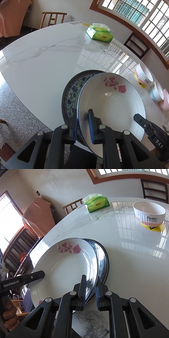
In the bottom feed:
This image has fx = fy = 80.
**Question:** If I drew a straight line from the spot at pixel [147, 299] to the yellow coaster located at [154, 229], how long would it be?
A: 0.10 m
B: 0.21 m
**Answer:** B: 0.21 m

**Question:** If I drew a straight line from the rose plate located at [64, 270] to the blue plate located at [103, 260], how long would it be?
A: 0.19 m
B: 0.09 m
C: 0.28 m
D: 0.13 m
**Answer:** B: 0.09 m

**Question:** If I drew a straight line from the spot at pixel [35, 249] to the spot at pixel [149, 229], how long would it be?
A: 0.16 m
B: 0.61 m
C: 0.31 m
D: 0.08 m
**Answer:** B: 0.61 m

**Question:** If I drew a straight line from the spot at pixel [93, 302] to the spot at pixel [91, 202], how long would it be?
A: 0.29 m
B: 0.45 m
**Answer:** B: 0.45 m

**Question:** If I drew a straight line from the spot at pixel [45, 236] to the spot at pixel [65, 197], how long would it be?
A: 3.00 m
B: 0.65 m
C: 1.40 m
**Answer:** C: 1.40 m

